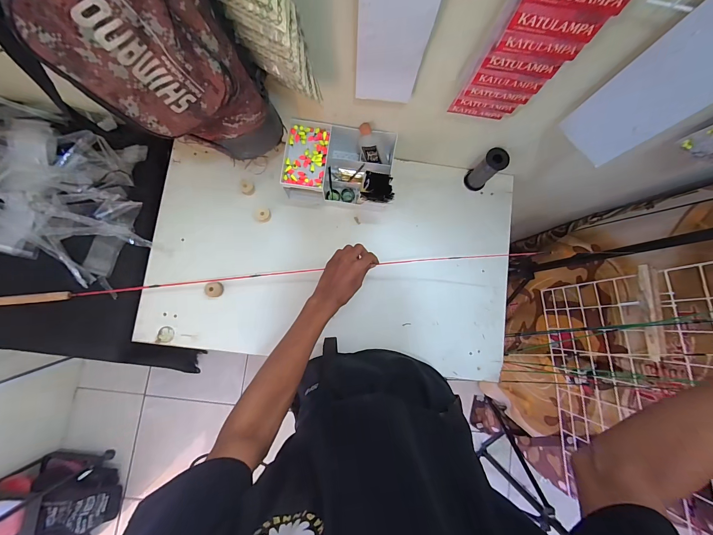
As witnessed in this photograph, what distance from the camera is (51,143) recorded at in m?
0.674

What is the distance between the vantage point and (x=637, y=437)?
0.360 metres

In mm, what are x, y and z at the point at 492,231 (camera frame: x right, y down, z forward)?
(331, -88, 748)

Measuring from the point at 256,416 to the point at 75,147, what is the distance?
2.394ft

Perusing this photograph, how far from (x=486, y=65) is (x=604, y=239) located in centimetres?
69.2

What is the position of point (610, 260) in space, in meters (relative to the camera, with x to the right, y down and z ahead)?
(0.701, -0.019, 0.845)

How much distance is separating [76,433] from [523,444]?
1.676m

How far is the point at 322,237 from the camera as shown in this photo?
0.725m

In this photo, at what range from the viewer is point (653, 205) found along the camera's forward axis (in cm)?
71.2

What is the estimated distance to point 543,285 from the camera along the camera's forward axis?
107.6cm

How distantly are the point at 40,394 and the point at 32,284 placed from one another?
0.678m

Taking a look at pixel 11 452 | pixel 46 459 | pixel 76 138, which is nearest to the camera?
pixel 76 138

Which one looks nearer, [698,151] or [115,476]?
[698,151]

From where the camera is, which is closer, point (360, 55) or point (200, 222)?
point (360, 55)

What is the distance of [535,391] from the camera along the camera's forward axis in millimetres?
1033

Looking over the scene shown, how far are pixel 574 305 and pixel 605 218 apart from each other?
258 millimetres

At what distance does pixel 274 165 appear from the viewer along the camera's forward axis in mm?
724

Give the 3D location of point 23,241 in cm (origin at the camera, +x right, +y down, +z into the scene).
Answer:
(-70.3, -5.6, 64.8)

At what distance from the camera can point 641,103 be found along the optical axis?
0.418 m

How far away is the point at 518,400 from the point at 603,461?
2.819ft

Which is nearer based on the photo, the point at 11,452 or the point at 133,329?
the point at 133,329

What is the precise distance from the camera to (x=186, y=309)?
26.53 inches

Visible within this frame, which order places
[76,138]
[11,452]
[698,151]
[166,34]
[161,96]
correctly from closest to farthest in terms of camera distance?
[166,34] < [161,96] < [698,151] < [76,138] < [11,452]
